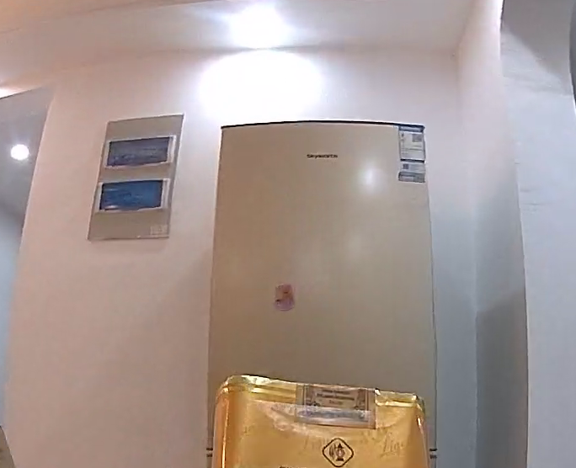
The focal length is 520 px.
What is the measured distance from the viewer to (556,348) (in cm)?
115.3

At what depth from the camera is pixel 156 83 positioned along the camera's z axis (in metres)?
2.04

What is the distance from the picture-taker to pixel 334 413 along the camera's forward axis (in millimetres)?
115

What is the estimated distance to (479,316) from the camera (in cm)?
159.6

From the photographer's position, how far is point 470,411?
1532mm

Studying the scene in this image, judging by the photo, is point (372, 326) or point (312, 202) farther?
point (312, 202)

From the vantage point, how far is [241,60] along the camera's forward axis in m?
2.04

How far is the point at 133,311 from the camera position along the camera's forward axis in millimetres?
1719

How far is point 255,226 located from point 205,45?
1.16m

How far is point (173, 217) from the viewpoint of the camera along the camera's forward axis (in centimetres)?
181.9

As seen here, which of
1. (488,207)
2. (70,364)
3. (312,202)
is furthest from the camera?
(70,364)

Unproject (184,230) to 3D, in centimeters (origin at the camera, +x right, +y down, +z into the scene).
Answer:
(-36.0, -2.1, 180.0)

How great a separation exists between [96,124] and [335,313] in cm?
139.1

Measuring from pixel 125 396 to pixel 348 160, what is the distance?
1.06 metres

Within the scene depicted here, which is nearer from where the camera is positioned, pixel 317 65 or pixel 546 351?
pixel 546 351

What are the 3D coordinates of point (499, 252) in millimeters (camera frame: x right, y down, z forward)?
(621, 37, 1443)

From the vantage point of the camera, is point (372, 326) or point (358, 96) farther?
point (358, 96)

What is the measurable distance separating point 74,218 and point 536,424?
5.573 ft

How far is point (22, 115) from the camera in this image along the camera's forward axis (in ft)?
7.65

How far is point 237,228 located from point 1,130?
1.94 metres

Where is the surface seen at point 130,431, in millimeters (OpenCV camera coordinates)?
(-537, 635, 1582)

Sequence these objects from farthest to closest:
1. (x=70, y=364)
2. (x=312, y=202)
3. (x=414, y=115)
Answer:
(x=414, y=115) → (x=70, y=364) → (x=312, y=202)

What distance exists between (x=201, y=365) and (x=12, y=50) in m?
1.65
